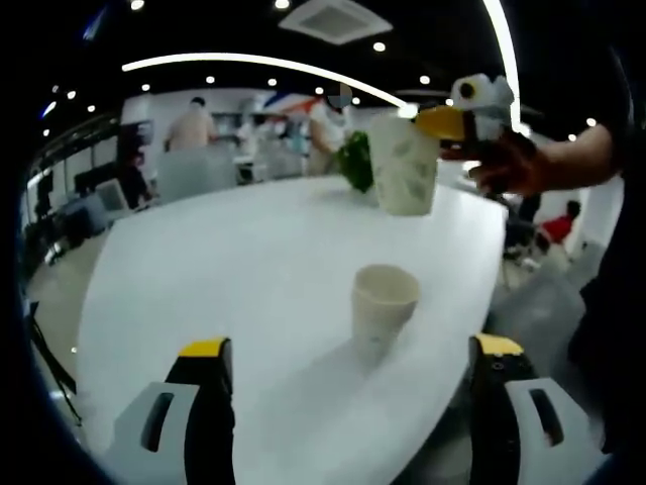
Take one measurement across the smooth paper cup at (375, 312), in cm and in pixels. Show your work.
Real span ≈ 6.1 cm
Opposite edges: (351, 300), (403, 326)
Span in the image = √((403 - 351)² + (326 - 300)²) = 58 px
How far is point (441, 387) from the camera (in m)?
0.213
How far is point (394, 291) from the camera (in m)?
0.230
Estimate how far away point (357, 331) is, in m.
0.237
